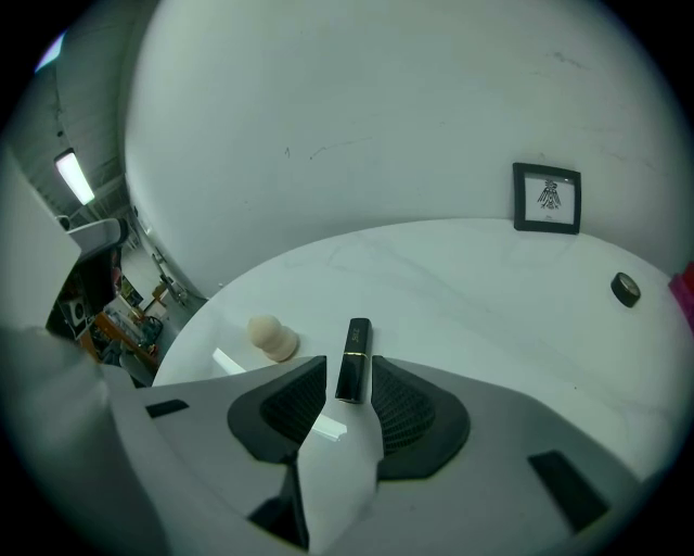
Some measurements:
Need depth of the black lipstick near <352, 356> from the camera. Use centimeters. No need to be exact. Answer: 13 cm.
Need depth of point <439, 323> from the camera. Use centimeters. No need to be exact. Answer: 15 cm.
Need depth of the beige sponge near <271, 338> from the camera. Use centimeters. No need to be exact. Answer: 15 cm.
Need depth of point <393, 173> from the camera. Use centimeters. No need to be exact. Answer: 28 cm.
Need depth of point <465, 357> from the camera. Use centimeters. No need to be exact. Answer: 11 cm.
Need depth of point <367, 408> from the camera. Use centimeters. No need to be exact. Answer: 11 cm.
